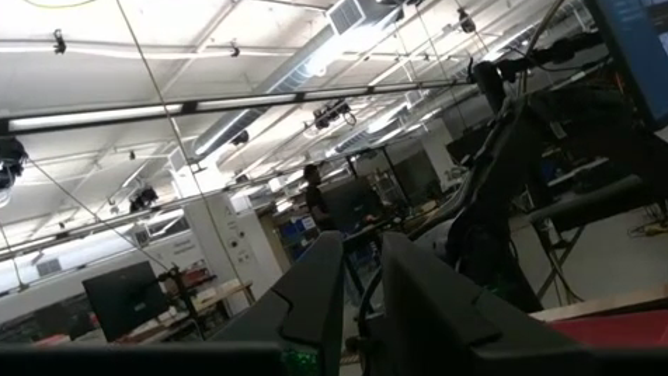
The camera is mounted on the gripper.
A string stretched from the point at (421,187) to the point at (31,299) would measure 421 centimetres.
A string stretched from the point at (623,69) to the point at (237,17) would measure 335 centimetres.
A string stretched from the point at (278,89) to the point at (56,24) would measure 223 centimetres.
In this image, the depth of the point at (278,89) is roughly 468 centimetres.
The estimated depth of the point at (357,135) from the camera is 563 centimetres.
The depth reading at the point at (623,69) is 86 centimetres.
